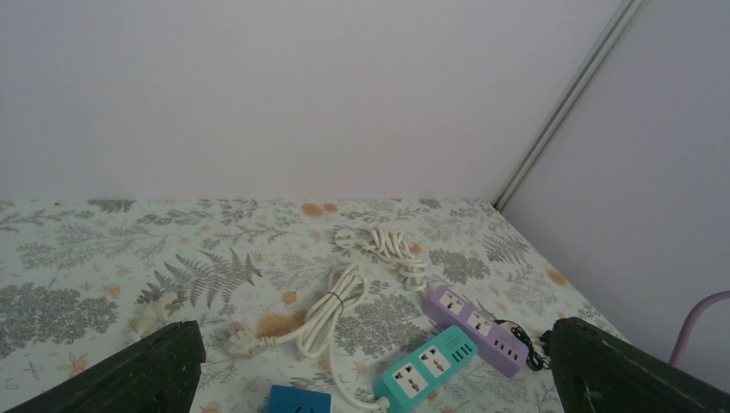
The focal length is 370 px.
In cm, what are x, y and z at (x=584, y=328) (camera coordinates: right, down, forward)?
(4.8, 2.7, 8.1)

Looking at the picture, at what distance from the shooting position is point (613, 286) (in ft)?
2.517

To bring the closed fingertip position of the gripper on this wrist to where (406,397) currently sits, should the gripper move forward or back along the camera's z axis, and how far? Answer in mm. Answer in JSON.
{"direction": "forward", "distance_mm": 324}

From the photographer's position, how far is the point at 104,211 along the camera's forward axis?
0.523 meters

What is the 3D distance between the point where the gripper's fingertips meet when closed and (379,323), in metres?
0.456

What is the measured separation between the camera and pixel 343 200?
75.0 cm

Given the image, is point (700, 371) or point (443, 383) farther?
point (700, 371)

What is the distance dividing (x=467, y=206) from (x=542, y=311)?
1.008ft

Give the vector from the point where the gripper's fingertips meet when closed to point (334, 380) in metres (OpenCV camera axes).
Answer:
(-0.039, 0.168, 0.333)

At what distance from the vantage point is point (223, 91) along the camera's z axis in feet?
1.676

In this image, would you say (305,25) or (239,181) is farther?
(239,181)

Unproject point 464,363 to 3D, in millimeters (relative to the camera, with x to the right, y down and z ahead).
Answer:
(128, 207, 485)

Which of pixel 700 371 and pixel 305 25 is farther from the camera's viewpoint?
pixel 700 371

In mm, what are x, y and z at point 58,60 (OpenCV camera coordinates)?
(-343, -162, 412)

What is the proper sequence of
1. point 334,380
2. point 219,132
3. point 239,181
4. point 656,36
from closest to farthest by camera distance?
1. point 334,380
2. point 219,132
3. point 239,181
4. point 656,36

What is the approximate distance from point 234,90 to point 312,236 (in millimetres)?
258

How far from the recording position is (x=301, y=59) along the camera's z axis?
1.729ft

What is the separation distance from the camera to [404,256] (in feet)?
2.067

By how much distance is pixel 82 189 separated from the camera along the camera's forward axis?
20.35 inches

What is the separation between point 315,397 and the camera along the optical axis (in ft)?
1.168

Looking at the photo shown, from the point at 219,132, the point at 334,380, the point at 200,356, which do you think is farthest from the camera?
the point at 219,132

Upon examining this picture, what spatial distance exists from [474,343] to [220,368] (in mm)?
345

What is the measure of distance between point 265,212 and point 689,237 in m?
0.754

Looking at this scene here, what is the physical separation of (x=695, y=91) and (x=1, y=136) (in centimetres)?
104.5

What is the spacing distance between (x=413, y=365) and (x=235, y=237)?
317 mm

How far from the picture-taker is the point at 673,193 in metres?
0.681

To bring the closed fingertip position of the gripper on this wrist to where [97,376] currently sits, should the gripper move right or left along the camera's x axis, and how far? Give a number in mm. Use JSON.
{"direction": "left", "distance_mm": 49}
